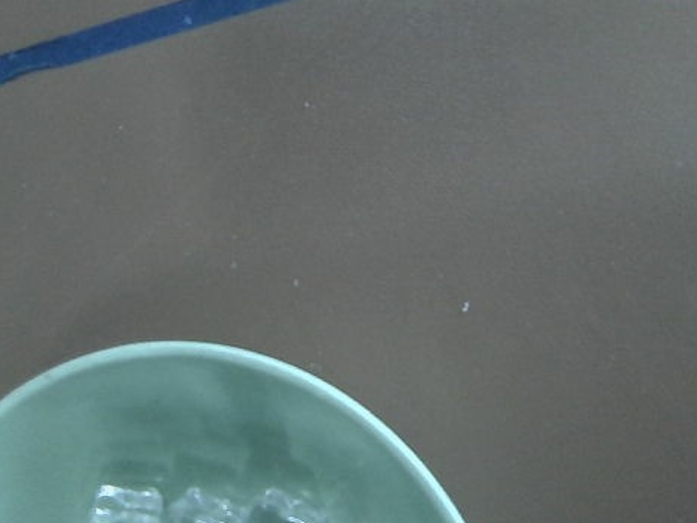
The z-distance from the camera to the surface at [319, 111] is 8.0 inches.
The camera is separated from the surface at [290, 68] by 8.1 inches.
The camera is separated from the surface at [248, 5] by 8.2 inches.
Relative to the camera, the surface at [478, 520] sits at a depth of 7.3 inches.
distance from the surface at [431, 412] to the surface at [290, 68] is roughly 4.2 inches
The surface at [431, 412] appears at a camera distance of 7.4 inches.
Along the camera's viewing axis, the surface at [298, 236] is 7.9 inches out.
The estimated distance from the surface at [319, 111] to the surface at [478, 520] is 4.8 inches.
